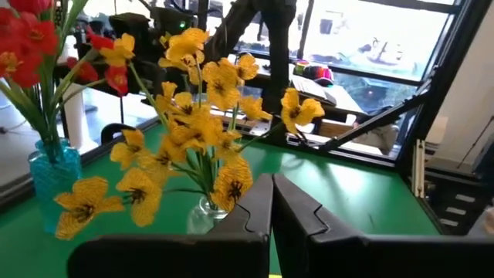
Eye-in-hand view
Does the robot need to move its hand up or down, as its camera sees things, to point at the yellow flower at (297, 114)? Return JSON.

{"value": "up"}

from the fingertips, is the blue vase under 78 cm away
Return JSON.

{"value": true}

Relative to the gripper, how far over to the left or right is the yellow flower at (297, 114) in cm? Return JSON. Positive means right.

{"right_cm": 2.0}

